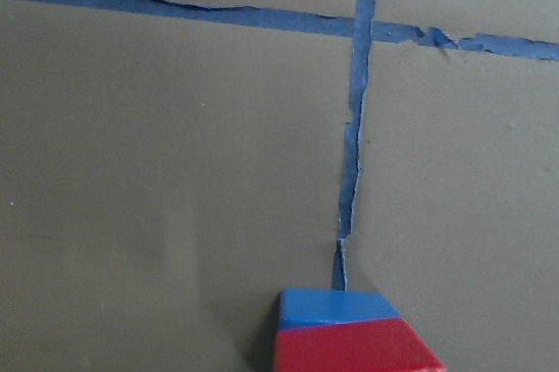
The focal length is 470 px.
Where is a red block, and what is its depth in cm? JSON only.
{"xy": [374, 357], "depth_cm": 15.1}
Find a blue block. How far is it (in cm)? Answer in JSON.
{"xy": [296, 312], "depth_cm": 19.0}
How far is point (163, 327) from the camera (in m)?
0.222
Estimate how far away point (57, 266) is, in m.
0.218
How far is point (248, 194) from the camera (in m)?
0.229
